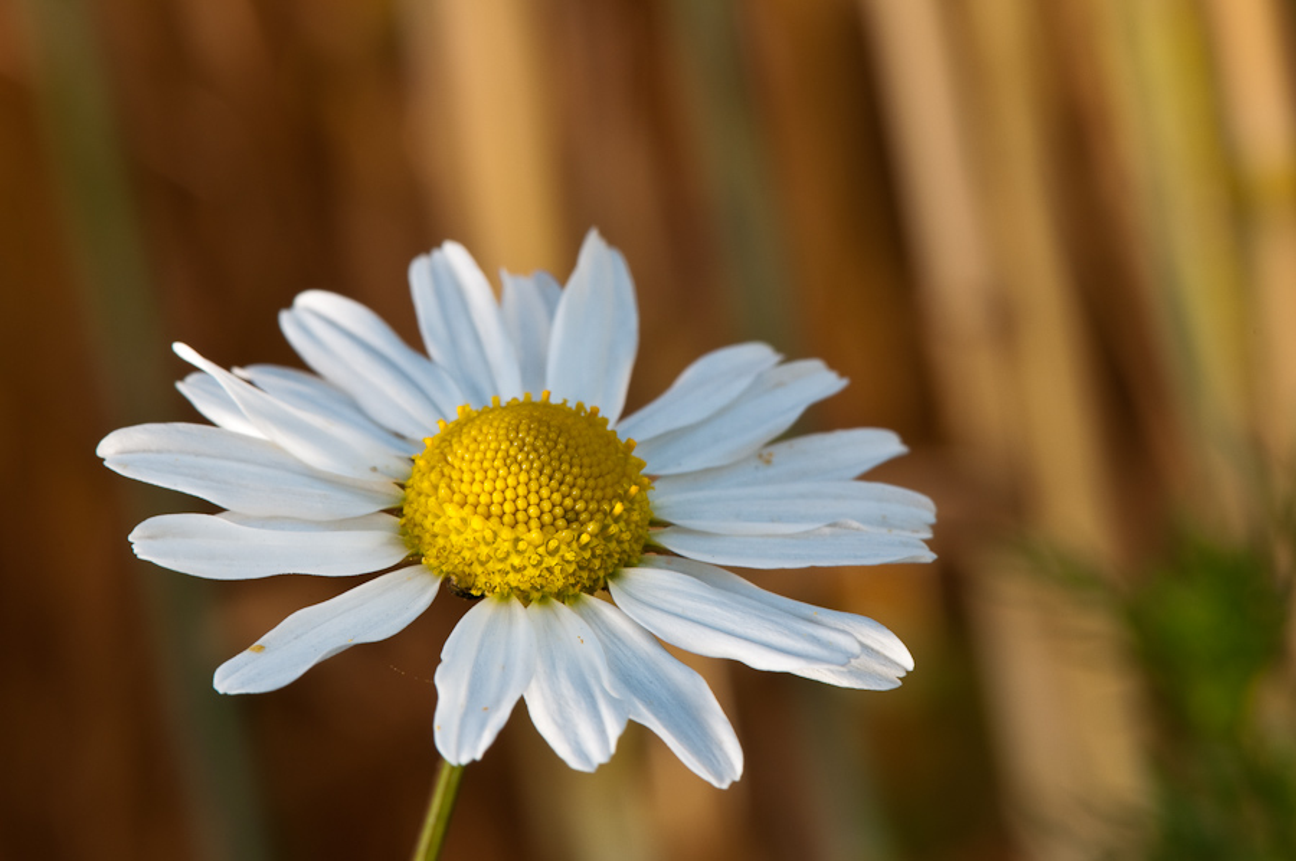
What would a ruler say the white daisy is, lengthwise? Report lengths in cm. Just the number.
4.0

Estimate depth: the white daisy. Report lengths in cm. Just the number.
7.6

